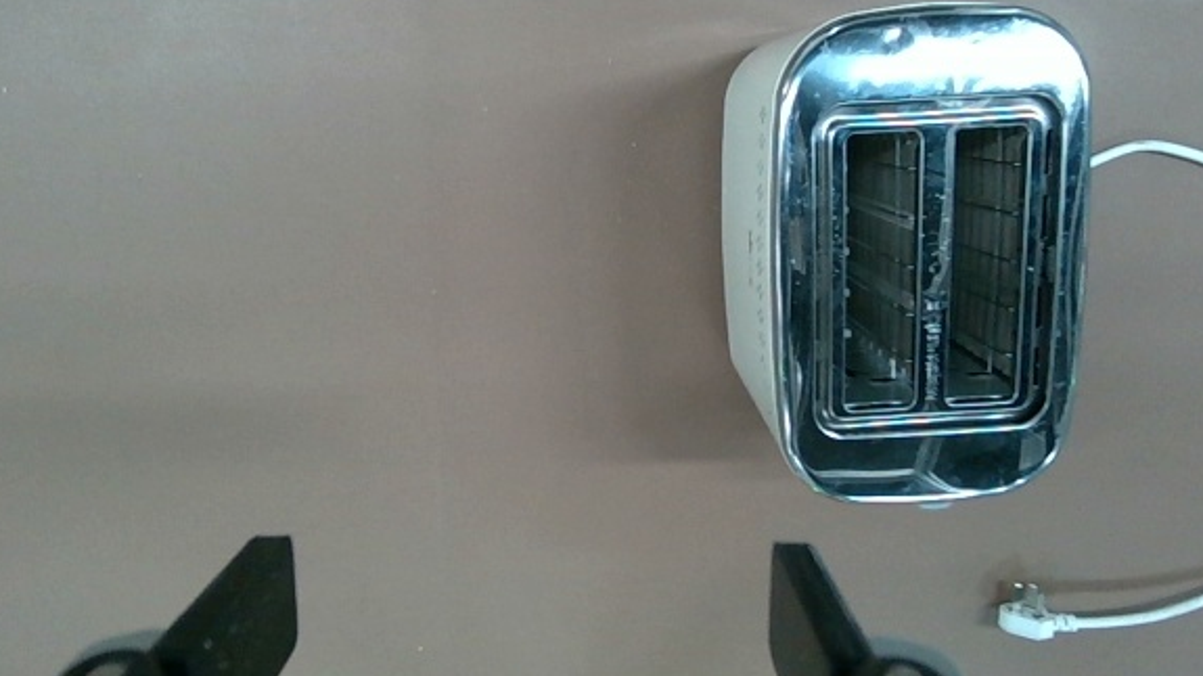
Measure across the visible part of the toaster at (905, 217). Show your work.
True size: about 24.6 cm
Opposite edges: (905, 7), (905, 501)
Size in the image = 501 - 7 = 494 px
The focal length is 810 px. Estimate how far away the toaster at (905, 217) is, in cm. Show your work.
Depth = focal length * true size / size in the image = 810 * 24.6 / 494 = 40.3 cm
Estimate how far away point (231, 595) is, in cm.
12.7
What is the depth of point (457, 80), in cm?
55.0
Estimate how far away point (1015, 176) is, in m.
0.40
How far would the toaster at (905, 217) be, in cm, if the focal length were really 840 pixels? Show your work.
Depth = focal length * true size / size in the image = 840 * 24.6 / 494 = 41.8 cm
